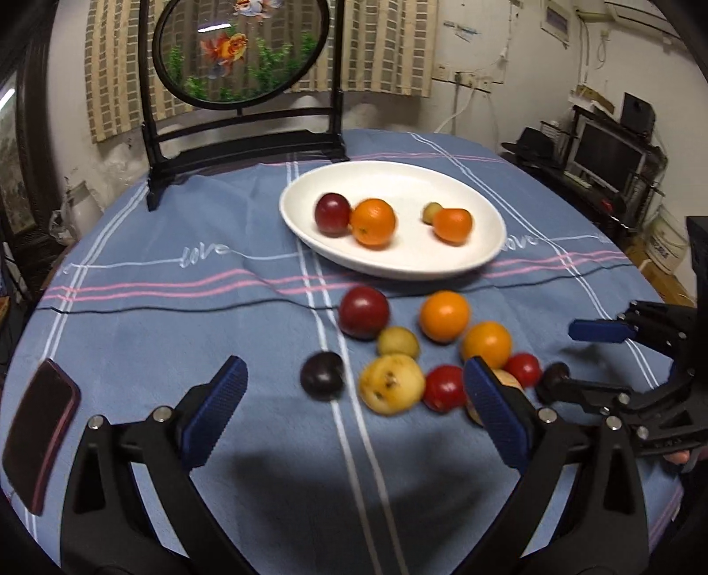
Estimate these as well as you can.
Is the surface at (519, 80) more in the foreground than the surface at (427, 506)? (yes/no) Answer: No.
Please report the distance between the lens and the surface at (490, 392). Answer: In this image, the depth of the surface at (490, 392) is roughly 3.3 inches.
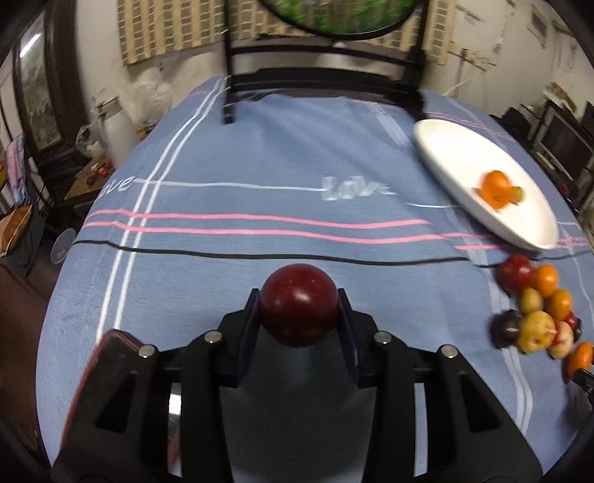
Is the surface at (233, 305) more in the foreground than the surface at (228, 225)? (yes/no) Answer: Yes.
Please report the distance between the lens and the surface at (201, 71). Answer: In this image, the depth of the surface at (201, 71) is roughly 30.2 inches.
